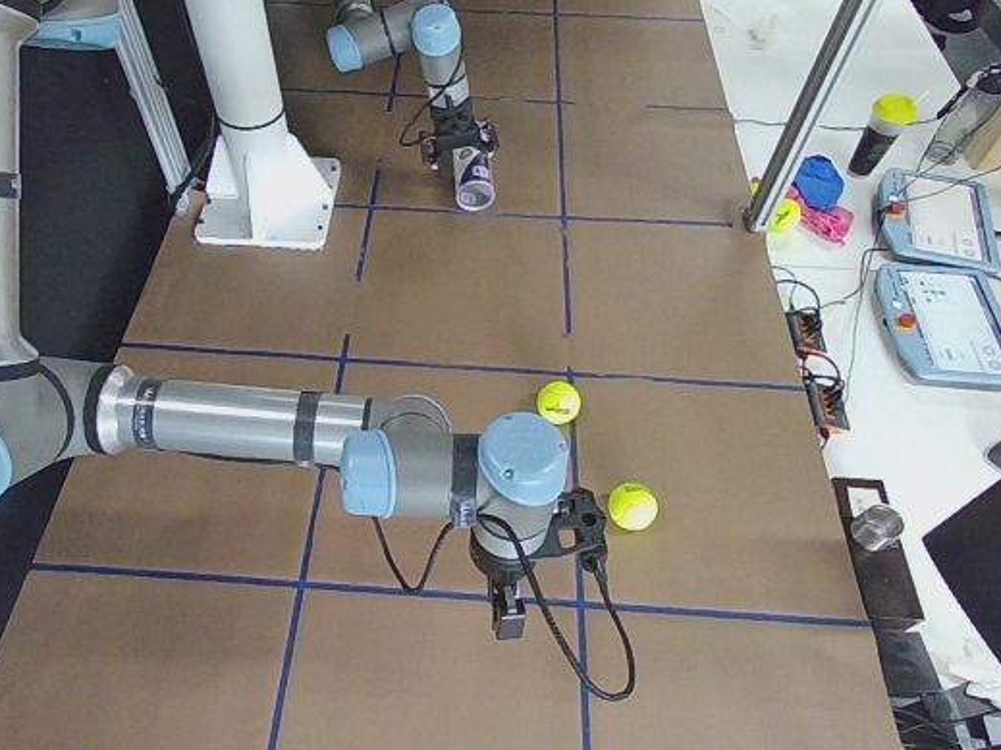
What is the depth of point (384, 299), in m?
1.336
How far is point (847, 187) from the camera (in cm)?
167.0
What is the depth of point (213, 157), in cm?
140.3
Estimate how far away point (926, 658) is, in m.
1.035
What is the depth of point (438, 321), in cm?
130.5
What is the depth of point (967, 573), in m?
0.941
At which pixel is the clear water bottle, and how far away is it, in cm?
(976, 105), 164.7 cm
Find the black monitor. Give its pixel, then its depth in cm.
(994, 560), 89.6 cm
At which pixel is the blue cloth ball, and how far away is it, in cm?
(818, 180), 167.0 cm
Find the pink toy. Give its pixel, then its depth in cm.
(834, 224), 157.8 cm
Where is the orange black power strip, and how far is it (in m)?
(805, 326), 1.383 m
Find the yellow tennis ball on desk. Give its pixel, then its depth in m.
(785, 218), 1.553 m
